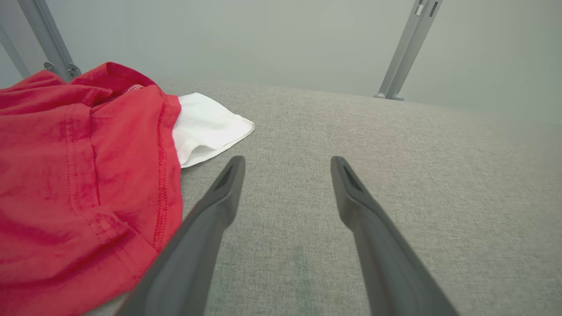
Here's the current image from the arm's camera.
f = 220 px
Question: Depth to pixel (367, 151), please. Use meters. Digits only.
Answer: 0.235

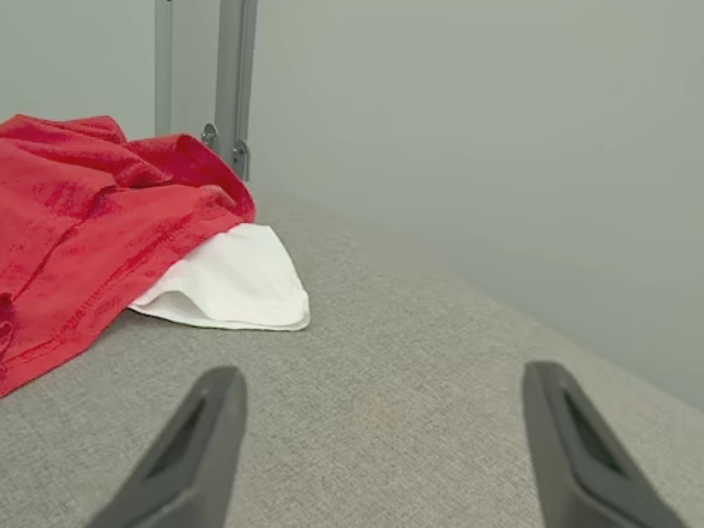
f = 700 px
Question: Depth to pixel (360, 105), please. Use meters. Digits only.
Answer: 0.907

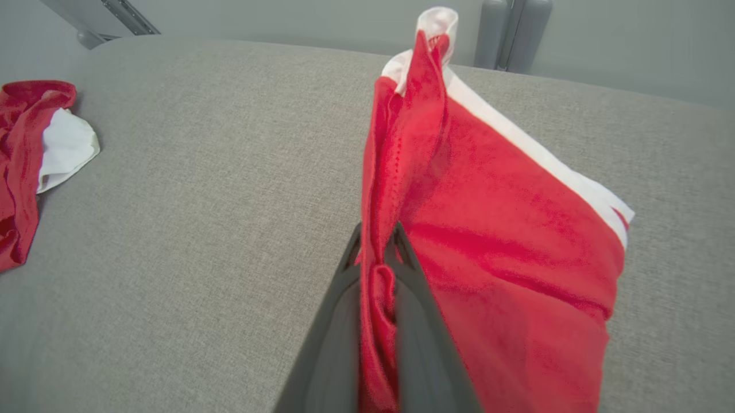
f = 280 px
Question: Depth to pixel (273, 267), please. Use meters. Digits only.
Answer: 0.217

